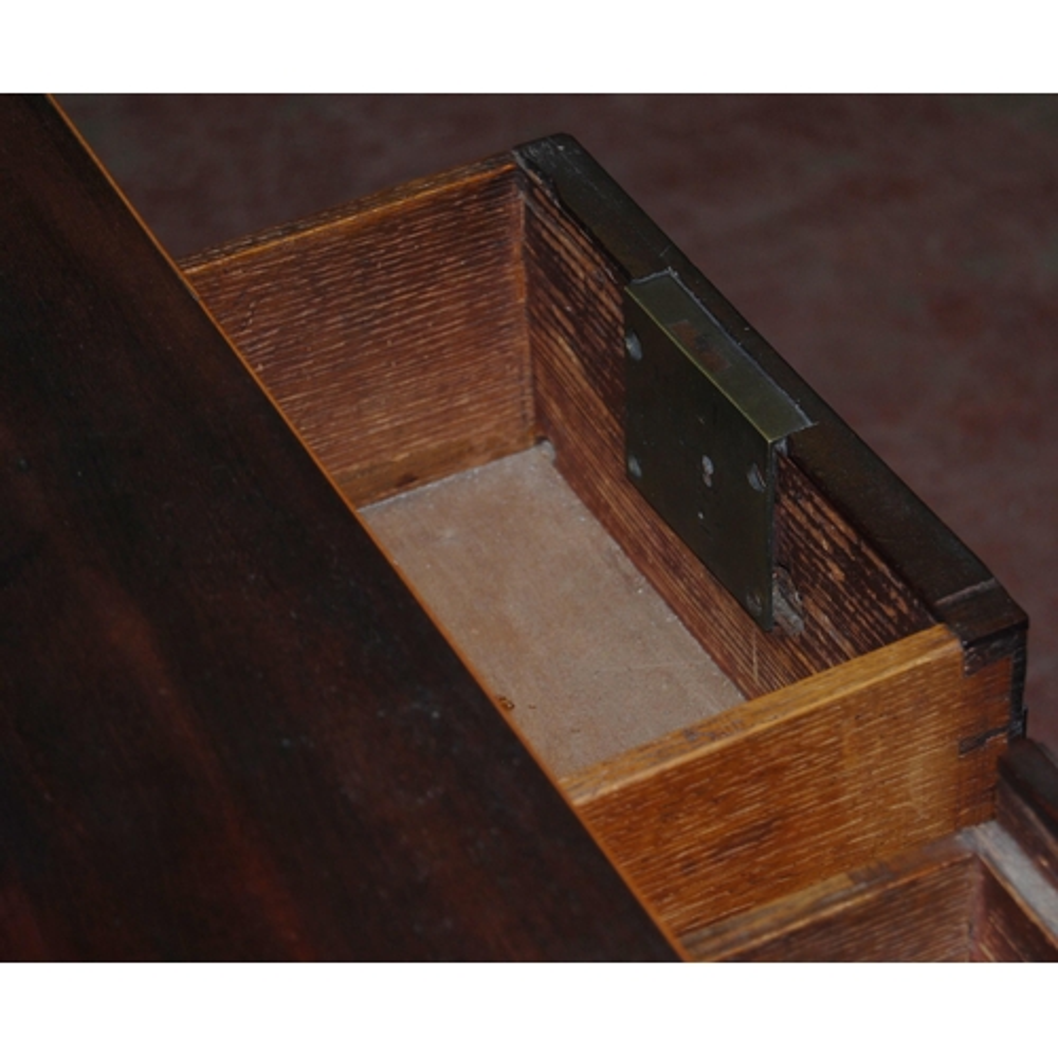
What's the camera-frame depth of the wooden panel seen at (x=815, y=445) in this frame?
About 31.3in from the camera.
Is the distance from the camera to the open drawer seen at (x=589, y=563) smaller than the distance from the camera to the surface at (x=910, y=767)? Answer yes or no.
No.
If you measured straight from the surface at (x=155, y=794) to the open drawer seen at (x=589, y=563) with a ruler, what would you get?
Looks like 10.0in.
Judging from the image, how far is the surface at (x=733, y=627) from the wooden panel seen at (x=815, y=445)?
I'd say 3.2in.
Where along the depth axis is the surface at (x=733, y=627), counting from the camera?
Looks like 34.0in.
